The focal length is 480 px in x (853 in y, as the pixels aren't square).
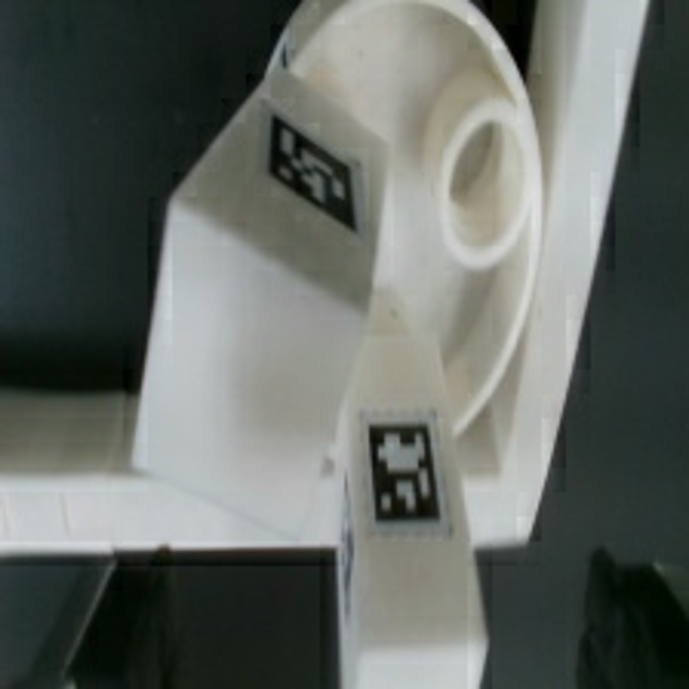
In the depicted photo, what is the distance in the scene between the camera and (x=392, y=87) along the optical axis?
16.8 cm

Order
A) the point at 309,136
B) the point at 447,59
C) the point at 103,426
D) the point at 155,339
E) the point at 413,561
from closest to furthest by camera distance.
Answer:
the point at 155,339 < the point at 309,136 < the point at 413,561 < the point at 447,59 < the point at 103,426

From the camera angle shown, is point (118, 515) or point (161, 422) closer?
point (161, 422)

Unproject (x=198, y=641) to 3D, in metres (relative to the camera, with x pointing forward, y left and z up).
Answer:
(0.246, 0.076, -0.086)

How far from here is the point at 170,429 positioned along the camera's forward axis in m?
0.093

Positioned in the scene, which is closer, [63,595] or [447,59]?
[447,59]

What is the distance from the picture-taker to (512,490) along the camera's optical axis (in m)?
0.202

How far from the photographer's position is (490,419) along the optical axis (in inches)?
8.16

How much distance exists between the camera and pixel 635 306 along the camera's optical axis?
0.219 metres

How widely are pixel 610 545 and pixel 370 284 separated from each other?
22.8 cm

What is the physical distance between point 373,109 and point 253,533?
101 mm

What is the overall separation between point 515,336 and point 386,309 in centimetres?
4.8

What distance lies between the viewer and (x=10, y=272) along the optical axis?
178 mm

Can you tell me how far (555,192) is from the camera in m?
0.164

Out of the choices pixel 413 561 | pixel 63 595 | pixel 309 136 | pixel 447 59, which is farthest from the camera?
pixel 63 595

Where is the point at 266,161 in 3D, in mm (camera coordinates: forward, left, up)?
(101, 17, 21)

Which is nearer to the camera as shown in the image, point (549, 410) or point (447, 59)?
point (447, 59)

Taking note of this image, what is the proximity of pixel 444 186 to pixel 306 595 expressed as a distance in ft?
0.475

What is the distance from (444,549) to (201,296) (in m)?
0.086

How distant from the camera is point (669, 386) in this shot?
0.773 ft

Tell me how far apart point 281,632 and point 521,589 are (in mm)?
130

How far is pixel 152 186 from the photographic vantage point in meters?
0.176

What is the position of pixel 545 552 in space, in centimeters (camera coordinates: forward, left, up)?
(25.9, -10.4, -6.4)
